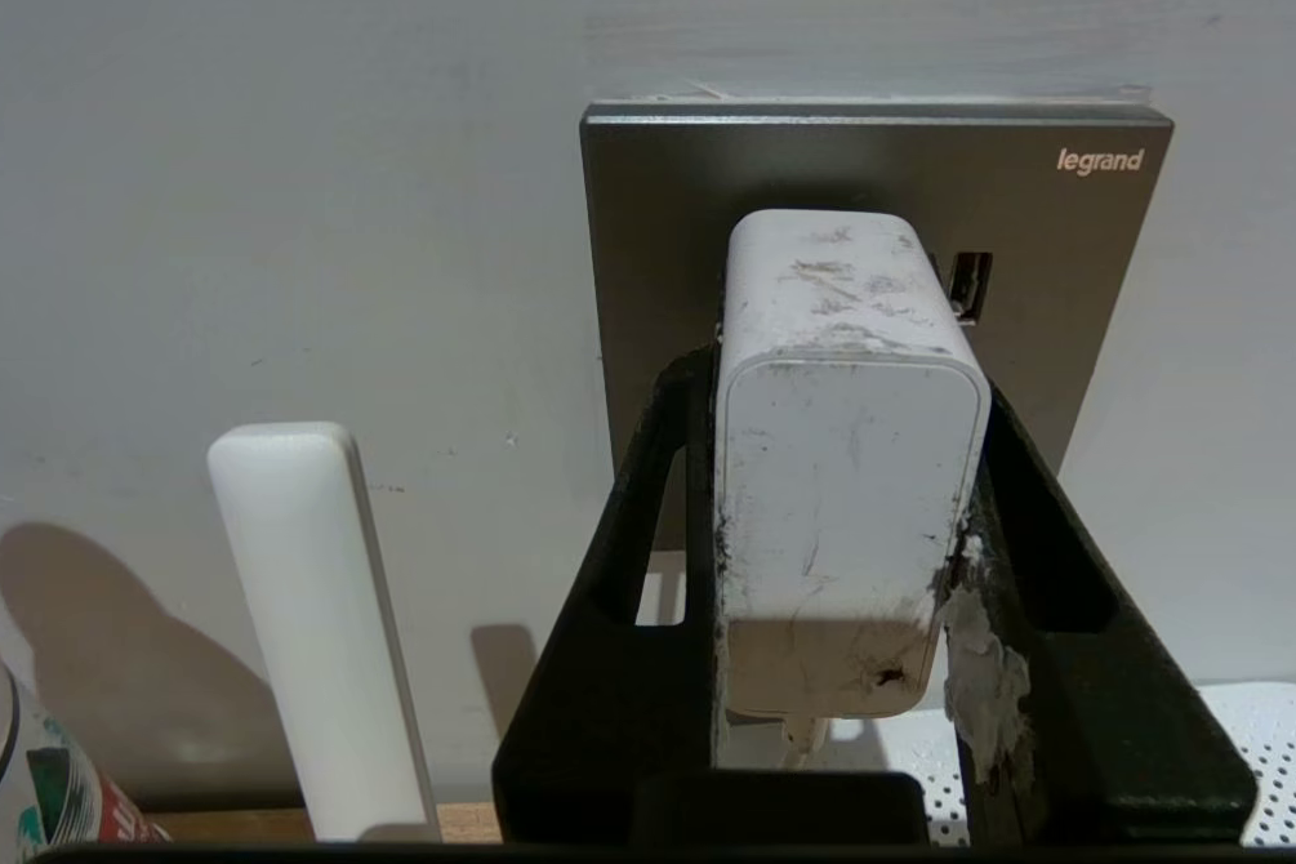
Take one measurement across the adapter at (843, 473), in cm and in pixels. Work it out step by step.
Actual size ≈ 2.9 cm
Edges: (715, 471), (975, 476)
Size in the image = sqrt((975 - 715)^2 + (476 - 471)^2) = 260 px
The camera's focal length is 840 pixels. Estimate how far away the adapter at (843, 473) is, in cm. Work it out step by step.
Distance from the camera = focal length * actual size / size in the image = 840 * 2.9 / 260 = 9.4 cm
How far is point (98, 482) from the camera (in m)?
0.165
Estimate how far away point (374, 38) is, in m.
0.117
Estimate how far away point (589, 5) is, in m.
0.116
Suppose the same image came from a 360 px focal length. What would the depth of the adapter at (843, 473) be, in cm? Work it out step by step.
Distance from the camera = focal length * actual size / size in the image = 360 * 2.9 / 260 = 4.0 cm
